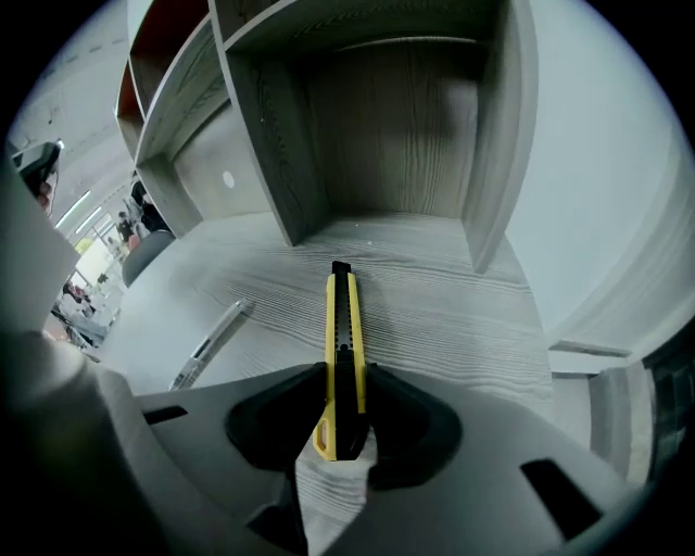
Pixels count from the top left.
From the viewpoint of this photo, the pen @ <212, 342> is 14 cm away.
The vector from the pen @ <212, 342> to the spot at pixel <227, 364> has a length of 4 cm.
The spot at pixel <264, 279> is at a depth of 21 cm.
Looking through the camera, the spot at pixel <359, 352> is about 11 cm away.
From where the picture was taken, the spot at pixel <351, 128> is about 20 cm away.
Going straight from the spot at pixel <351, 128> to the spot at pixel <376, 292> covers 24 cm.
Of the pair the spot at pixel <227, 364> and the spot at pixel <428, 209>, the one farther out is the spot at pixel <428, 209>.
